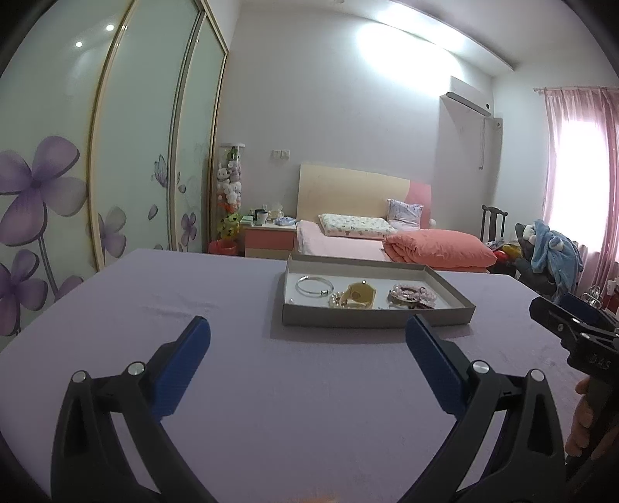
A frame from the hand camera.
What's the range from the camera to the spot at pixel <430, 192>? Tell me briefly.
Looks like 2.32m.
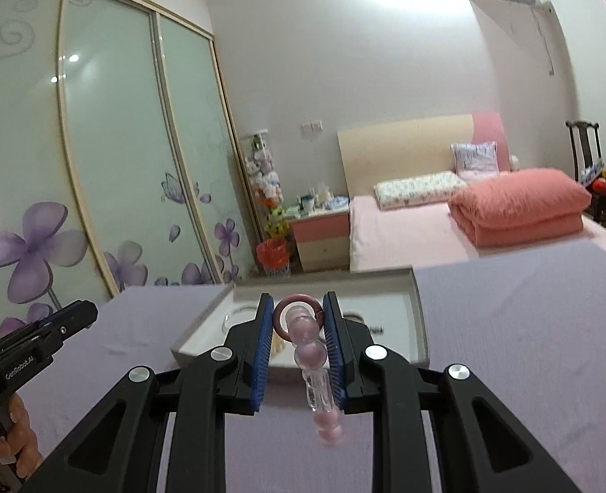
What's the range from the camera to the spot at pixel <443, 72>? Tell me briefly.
Looks like 1.69m.
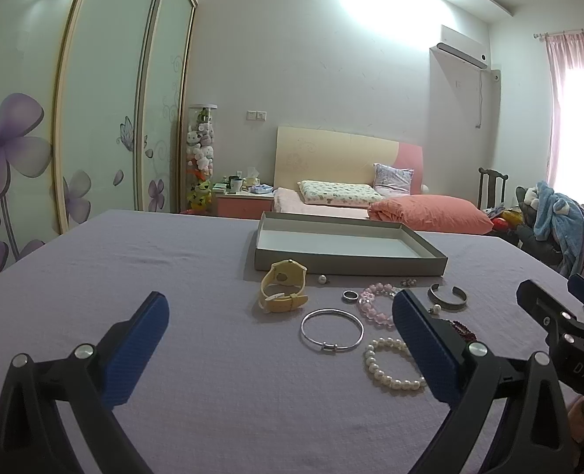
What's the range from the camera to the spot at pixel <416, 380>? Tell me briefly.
Looks like 0.20m.
